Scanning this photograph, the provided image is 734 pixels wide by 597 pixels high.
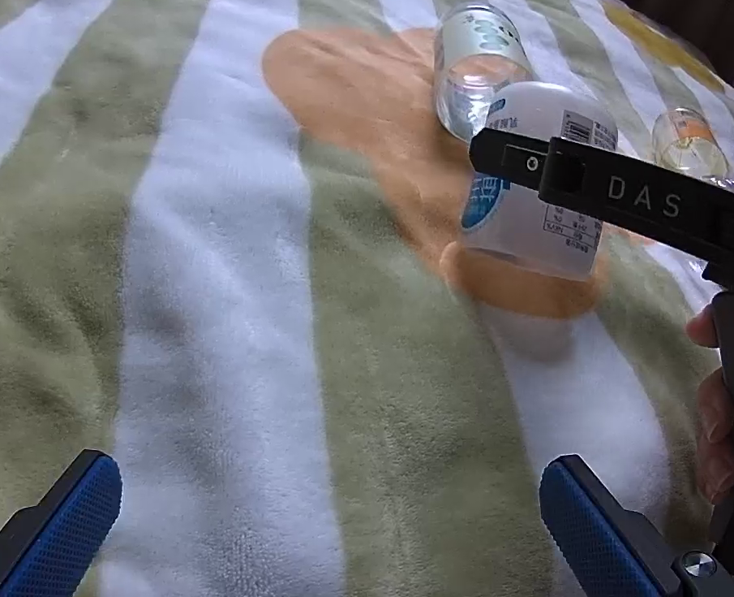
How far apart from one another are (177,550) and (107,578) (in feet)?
0.069

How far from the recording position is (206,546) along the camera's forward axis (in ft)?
0.370

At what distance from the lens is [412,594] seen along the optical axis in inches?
4.78

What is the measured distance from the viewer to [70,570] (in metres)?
0.075

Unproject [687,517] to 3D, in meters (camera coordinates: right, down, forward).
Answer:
(0.133, 0.086, 0.160)

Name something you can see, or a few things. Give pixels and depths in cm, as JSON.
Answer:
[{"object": "cup", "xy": [542, 235], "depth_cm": 18.0}]

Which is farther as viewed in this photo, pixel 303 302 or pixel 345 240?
pixel 345 240

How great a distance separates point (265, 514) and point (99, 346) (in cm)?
6.9

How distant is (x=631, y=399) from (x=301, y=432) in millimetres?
136

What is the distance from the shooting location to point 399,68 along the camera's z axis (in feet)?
1.030

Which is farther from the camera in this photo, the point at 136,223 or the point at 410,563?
the point at 136,223

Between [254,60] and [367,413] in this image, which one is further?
[254,60]

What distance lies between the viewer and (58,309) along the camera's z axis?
13.3 cm

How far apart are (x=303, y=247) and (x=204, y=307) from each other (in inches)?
1.83

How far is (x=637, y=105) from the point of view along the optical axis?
450mm

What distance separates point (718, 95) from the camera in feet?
1.764

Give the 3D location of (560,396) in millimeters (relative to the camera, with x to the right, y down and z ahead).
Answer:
(74, 36, 178)

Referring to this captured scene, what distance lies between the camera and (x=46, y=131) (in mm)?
182
